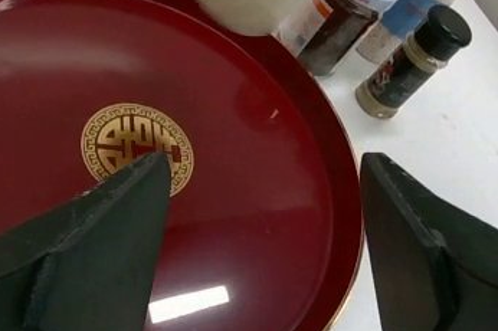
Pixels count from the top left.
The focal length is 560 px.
How far is the fingertip position from the gold emblem, in metres?
0.218 m.

